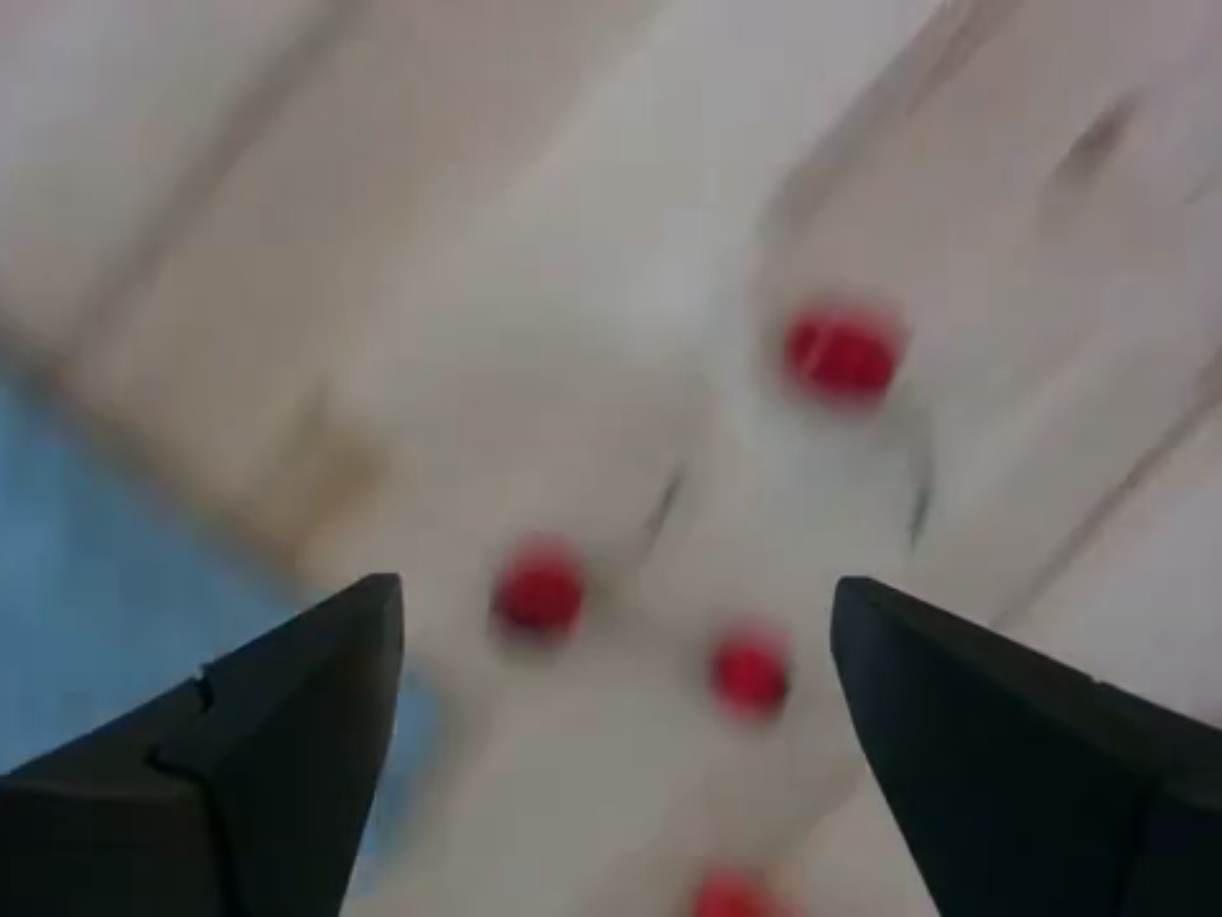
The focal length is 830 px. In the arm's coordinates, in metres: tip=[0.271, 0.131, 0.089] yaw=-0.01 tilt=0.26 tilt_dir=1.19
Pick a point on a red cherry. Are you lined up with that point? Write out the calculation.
Red cherry: at (841, 342)
Spot straight below the gripper: (557, 508)
Gap right in the image ~ 0.060 m
Gap up in the image ~ 0.038 m
Image right, in the arm's axes = (cos(yaw), sin(yaw)) = (cos(-0.01), sin(-0.01)) = (1.000, -0.010)
Image up, in the arm's axes = (-sin(yaw), cos(yaw)) = (0.010, 1.000)
Move = gap right * image right + gap up * image up = 0.060 * (1.000, -0.010) + 0.038 * (0.010, 1.000) = (0.060, 0.037) m
New position = tip + move = (0.271, 0.131) + (0.060, 0.037) = (0.331, 0.168) m
Length of the move = sqrt(0.060**2 + 0.037**2) = 0.070 m
Lined up (within 0.02 m)? 0.070 >= 0.02, so no
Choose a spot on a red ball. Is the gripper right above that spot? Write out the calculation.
Red ball: at (535, 607)
Spot straight below the gripper: (557, 508)
Gap right in the image ~ -0.006 m
Gap up in the image ~ -0.021 m
Image right, in the arm's axes = (cos(yaw), sin(yaw)) = (cos(-0.01), sin(-0.01)) = (1.000, -0.010)
Image up, in the arm's axes = (-sin(yaw), cos(yaw)) = (0.010, 1.000)
Move = gap right * image right + gap up * image up = -0.006 * (1.000, -0.010) + (-0.021) * (0.010, 1.000) = (-0.006, -0.021) m
New position = tip + move = (0.271, 0.131) + (-0.006, -0.021) = (0.265, 0.110) m
Length of the move = sqrt((-0.006)**2 + (-0.021)**2) = 0.022 m
Lined up (within 0.02 m)? 0.022 >= 0.02, so no
